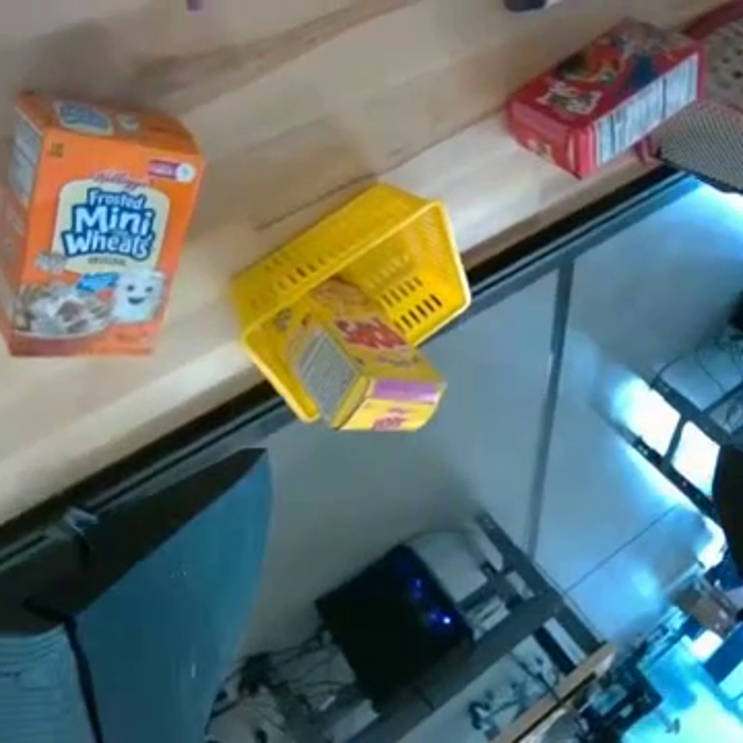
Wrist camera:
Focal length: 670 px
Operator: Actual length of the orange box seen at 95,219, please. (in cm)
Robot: approx. 12.7cm
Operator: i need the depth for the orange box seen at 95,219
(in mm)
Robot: approx. 314mm
